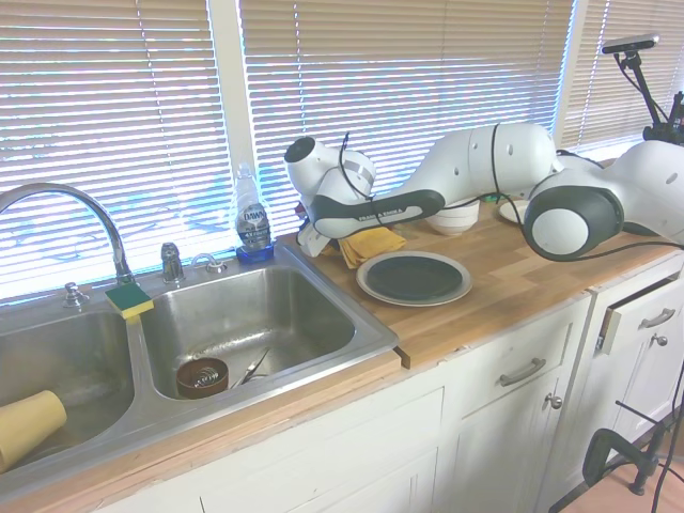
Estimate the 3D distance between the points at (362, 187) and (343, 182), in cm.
3.9
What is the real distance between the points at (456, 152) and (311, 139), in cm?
29.6
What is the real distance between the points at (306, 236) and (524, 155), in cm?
48.0
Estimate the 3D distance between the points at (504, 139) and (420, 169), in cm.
13.4
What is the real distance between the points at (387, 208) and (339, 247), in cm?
36.4
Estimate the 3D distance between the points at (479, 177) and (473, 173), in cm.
1.0
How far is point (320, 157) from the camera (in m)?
0.797
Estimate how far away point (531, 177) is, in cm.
61.0
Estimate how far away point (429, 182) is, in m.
0.670
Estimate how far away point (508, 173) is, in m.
0.615
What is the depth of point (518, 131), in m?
0.607
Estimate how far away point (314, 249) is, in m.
0.962
